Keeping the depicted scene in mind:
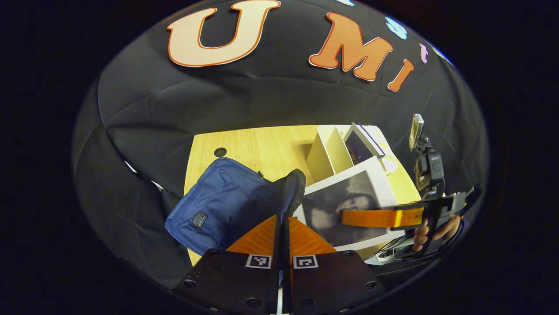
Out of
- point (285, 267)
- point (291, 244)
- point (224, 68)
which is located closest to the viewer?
point (285, 267)

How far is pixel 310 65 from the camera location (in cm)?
36.8

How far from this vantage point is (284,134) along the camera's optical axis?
0.69m

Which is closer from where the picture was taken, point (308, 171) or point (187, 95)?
point (187, 95)

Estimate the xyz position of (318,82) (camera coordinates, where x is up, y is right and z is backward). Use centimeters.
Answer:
(35.4, 16.1, -45.4)

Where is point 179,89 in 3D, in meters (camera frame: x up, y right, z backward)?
(0.286, -0.343, -0.335)

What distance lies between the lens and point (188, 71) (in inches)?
11.31

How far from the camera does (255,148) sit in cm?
61.5

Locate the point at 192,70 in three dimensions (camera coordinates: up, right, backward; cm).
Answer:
(33.0, -27.0, -29.0)

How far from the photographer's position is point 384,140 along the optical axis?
1.660 feet

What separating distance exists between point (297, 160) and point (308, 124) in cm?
28.0

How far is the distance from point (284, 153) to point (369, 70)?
60.4 cm

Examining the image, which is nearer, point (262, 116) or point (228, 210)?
point (228, 210)

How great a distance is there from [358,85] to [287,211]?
0.68 metres

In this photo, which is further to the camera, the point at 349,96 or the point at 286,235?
the point at 349,96

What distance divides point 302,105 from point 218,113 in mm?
376

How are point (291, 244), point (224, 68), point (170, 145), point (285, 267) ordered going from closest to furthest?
point (285, 267)
point (291, 244)
point (224, 68)
point (170, 145)

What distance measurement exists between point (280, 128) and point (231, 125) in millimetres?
252

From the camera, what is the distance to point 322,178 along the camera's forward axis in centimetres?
47.7

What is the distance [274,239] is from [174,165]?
2.618 ft

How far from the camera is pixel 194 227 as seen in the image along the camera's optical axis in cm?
26.6

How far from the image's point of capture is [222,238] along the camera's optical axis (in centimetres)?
27.6

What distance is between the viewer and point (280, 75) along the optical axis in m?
0.40
